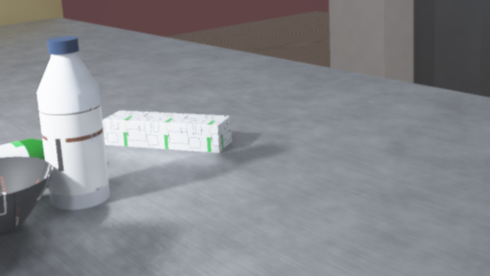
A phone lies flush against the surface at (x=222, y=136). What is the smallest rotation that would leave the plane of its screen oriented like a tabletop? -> 90 deg
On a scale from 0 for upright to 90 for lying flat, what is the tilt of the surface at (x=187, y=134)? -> 0 deg
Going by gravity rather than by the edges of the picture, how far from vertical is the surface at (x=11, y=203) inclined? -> 29 deg
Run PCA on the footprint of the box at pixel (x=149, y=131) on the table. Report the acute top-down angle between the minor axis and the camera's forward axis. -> 19 deg
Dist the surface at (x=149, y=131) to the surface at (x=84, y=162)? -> 18.6 cm
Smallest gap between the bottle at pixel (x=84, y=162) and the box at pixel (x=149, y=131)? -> 13.2 cm
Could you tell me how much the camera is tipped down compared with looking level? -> 18 deg
